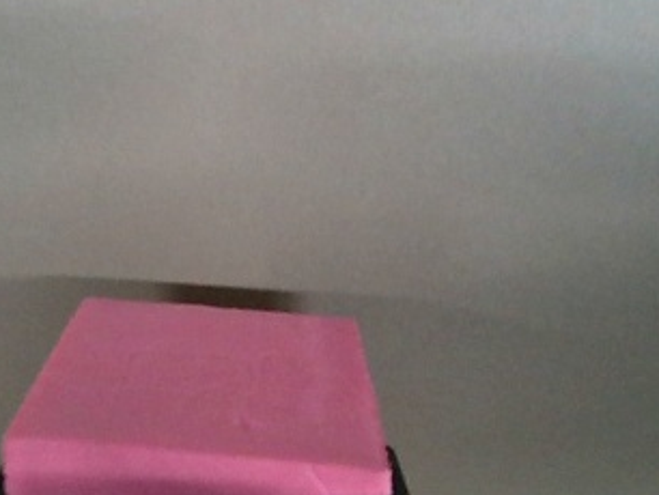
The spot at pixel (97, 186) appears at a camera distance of 7.6 inches.
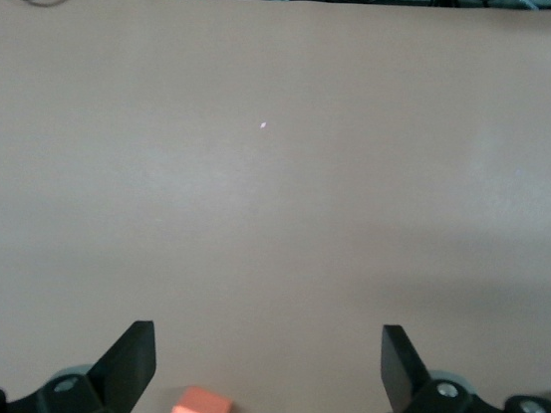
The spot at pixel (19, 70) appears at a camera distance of 23.8 inches.
